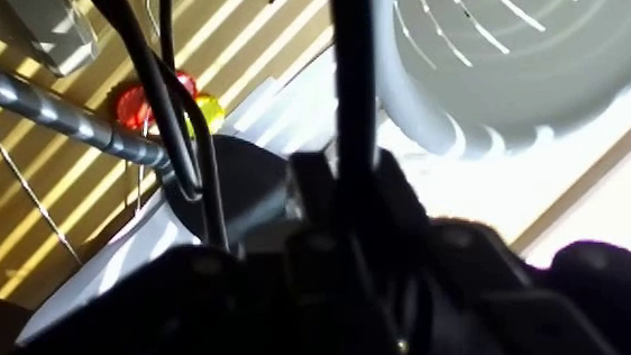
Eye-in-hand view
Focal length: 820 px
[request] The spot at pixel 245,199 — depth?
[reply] Close to 603 millimetres.
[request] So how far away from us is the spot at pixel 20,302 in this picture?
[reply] Maybe 594 millimetres.
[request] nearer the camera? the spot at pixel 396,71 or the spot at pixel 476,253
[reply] The spot at pixel 476,253 is closer to the camera.
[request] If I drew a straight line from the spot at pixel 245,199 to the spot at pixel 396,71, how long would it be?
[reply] 217 millimetres
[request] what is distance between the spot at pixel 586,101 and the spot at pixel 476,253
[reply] My estimate is 419 millimetres.
